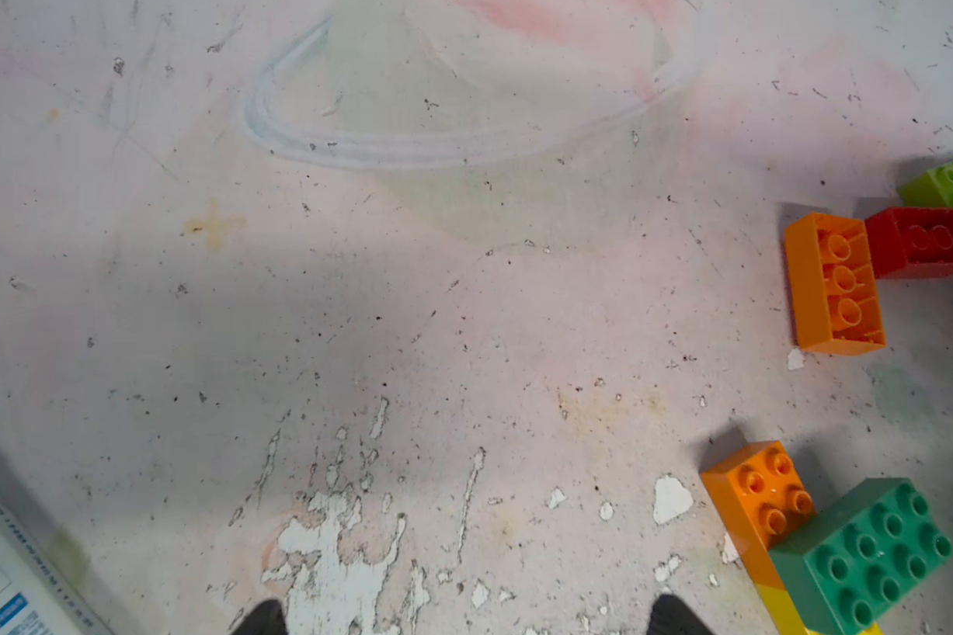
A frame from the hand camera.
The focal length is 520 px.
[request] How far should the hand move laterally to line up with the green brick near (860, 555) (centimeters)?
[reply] 15.1 cm to the right
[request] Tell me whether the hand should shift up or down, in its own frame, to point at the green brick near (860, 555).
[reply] down
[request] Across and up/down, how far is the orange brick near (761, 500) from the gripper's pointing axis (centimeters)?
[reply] 12.5 cm to the right, 8.2 cm down
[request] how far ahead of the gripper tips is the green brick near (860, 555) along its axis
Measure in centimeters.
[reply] approximately 7.6 cm
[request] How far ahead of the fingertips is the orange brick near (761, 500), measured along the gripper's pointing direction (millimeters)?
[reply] approximately 102 mm
